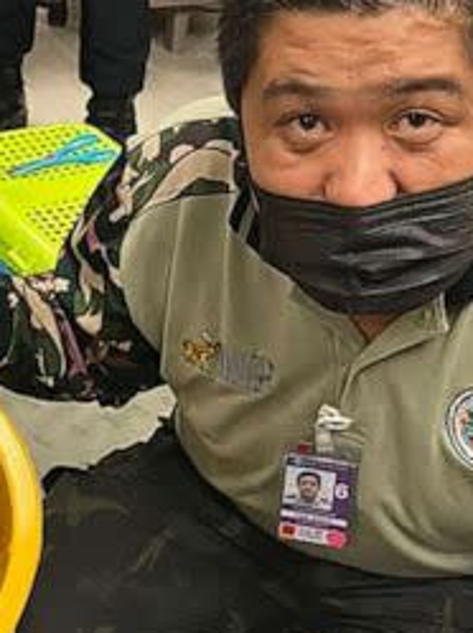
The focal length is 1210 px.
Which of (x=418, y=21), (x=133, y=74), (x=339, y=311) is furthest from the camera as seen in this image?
(x=133, y=74)

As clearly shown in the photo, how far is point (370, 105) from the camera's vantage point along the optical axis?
33.6 inches

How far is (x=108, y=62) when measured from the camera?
2.46 m

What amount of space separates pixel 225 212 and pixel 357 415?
218mm

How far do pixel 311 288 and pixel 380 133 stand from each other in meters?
0.14

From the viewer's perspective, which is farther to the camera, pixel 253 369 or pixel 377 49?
pixel 253 369

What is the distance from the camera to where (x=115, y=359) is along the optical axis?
123 cm

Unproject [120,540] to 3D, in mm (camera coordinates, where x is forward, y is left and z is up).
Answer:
(1228, 119, -229)

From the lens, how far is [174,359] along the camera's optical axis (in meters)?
1.19

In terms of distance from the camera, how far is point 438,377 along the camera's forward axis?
1.05 metres

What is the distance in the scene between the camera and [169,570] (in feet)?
3.98

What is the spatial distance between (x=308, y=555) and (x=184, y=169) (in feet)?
1.34

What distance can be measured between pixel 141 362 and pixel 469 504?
0.36m

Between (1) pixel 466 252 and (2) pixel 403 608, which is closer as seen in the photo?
(1) pixel 466 252

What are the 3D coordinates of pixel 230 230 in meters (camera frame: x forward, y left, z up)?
(1.10, 0.01, 0.08)

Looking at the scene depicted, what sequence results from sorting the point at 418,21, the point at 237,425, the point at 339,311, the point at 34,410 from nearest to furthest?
1. the point at 418,21
2. the point at 339,311
3. the point at 237,425
4. the point at 34,410

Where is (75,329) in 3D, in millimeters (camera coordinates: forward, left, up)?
(1216, 163, -13)

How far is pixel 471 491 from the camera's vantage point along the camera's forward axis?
1.09 metres

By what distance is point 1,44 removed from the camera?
8.18 feet

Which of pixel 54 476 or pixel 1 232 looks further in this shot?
pixel 1 232

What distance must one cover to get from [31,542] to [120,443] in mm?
879

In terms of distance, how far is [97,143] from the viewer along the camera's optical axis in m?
2.02

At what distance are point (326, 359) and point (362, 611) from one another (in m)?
0.27
